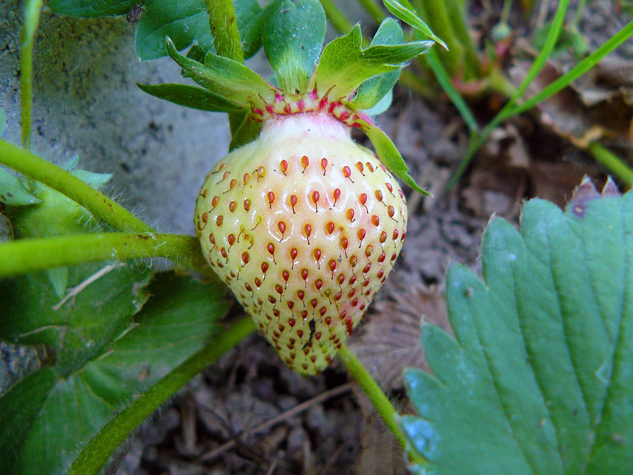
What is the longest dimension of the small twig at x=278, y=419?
0.030 m

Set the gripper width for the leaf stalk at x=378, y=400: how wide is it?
0.002 m

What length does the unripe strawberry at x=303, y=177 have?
0.047 m

